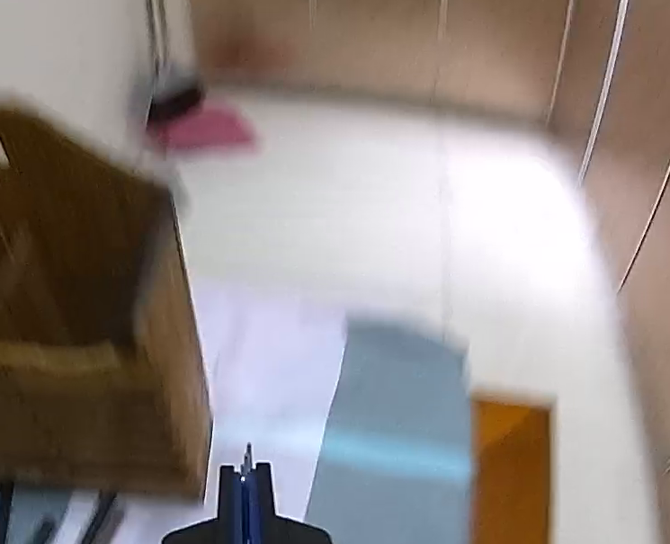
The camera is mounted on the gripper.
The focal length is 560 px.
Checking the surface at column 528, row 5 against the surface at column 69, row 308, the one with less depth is the surface at column 69, row 308.
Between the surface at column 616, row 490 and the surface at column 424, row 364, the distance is 61.8 cm.
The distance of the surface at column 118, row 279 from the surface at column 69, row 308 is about 3.2 cm.
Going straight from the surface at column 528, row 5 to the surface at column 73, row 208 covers 155.1 cm.
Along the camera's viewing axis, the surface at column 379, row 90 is 165.8 cm out.
